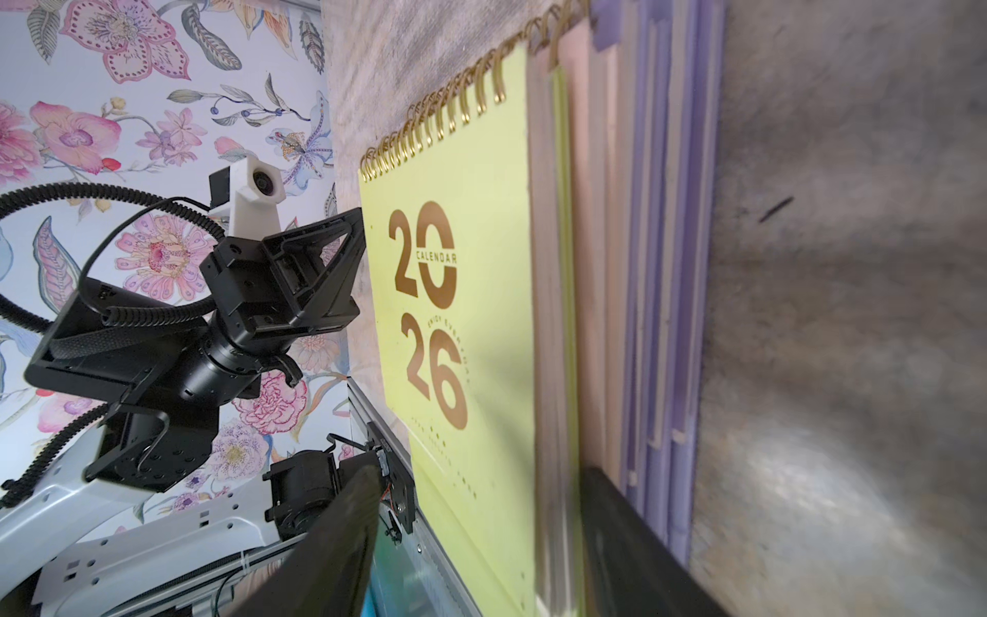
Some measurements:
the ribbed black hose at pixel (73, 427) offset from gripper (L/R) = left: 11.5 in
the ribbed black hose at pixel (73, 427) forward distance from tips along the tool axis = 4.5 in
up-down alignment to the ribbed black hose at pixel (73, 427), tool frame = down: 3.9 in
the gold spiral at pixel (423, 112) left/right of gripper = left
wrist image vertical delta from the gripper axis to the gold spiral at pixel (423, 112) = up: 3.4 in
